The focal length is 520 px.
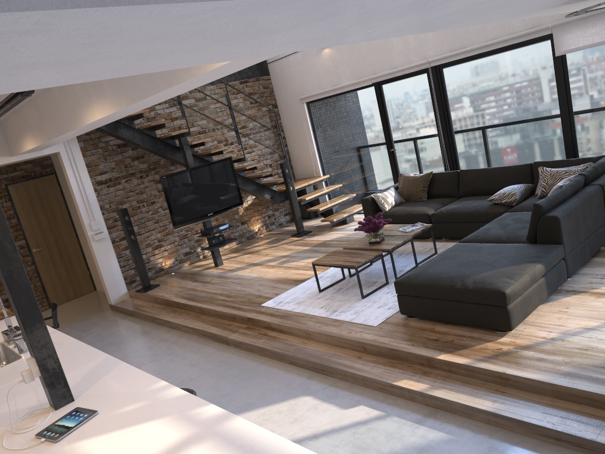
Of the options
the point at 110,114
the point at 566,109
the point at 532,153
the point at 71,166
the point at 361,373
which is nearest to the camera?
the point at 361,373

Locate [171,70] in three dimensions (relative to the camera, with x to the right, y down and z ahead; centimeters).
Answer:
(-84, -106, 337)

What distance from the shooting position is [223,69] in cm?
318

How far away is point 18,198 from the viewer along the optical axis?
328 inches

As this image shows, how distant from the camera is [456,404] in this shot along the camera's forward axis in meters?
3.31

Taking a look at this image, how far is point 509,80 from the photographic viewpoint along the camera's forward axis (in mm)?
6452

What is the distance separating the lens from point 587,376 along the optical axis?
10.0ft

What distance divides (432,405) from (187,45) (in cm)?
300

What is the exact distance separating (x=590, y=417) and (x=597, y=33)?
4381mm

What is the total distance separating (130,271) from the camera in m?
7.75

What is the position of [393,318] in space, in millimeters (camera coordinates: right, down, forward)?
(780, 721, 4506)

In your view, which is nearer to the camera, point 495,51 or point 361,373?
point 361,373

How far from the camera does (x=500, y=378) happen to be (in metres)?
3.34

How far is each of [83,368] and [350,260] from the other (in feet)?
9.13

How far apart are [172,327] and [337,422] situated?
126 inches

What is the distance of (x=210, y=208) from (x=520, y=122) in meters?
4.29

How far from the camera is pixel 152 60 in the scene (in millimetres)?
1238

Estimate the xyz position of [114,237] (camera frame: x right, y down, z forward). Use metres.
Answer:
(-2.72, 0.03, 7.60)

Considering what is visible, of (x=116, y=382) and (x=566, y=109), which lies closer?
(x=116, y=382)

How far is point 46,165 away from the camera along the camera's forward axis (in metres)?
8.61

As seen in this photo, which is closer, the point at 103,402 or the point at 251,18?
the point at 251,18

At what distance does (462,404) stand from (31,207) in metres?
7.62

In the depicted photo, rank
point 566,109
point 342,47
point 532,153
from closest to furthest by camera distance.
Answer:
1. point 566,109
2. point 532,153
3. point 342,47
